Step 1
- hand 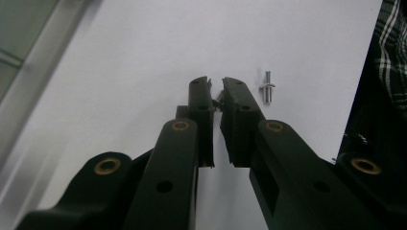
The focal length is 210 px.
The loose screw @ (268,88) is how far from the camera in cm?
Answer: Estimated at 12.9 cm.
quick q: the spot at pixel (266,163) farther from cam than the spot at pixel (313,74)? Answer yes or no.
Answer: No.
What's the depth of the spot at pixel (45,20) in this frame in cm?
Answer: I'd estimate 11.5 cm.
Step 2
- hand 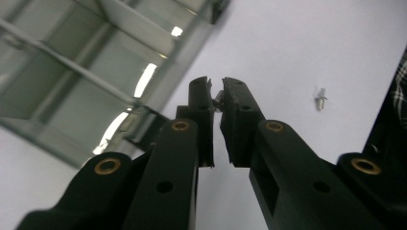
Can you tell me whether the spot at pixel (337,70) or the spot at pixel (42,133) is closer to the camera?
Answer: Pretty sure it's the spot at pixel (42,133).
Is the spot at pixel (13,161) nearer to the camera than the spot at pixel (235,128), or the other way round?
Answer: The spot at pixel (235,128) is nearer the lens.
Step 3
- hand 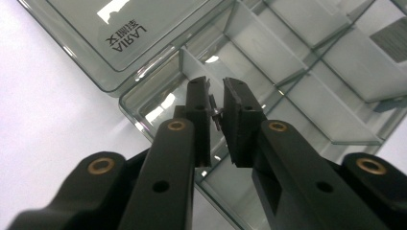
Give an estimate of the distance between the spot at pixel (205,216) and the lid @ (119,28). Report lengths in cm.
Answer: Approximately 14.6 cm.
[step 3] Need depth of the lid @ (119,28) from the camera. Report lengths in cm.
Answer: The camera is 14.4 cm from the lid @ (119,28).
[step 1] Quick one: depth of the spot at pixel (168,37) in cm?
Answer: Maybe 12.5 cm.
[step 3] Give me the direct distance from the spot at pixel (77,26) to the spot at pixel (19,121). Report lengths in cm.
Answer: Straight line: 7.8 cm.
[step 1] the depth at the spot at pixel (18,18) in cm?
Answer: Approximately 11.3 cm.
